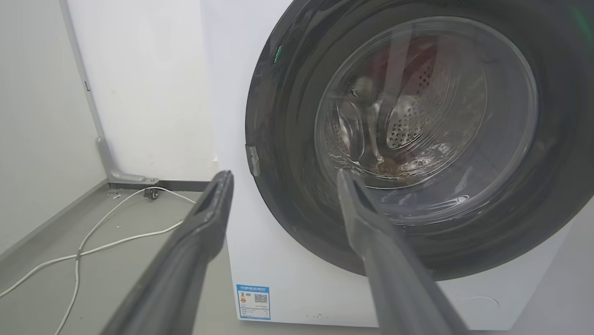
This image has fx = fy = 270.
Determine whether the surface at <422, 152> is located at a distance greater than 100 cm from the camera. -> No
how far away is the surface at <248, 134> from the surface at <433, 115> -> approx 29.7 cm
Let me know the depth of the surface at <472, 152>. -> Its depth is about 43.4 cm.
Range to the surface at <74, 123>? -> The camera is 94.3 cm from the surface at <74, 123>.
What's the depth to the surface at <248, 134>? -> Its depth is about 37.9 cm.
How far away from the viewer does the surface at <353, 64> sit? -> It's about 36.4 cm away.
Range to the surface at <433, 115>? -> That's 42.9 cm.
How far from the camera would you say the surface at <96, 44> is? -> About 88.7 cm.
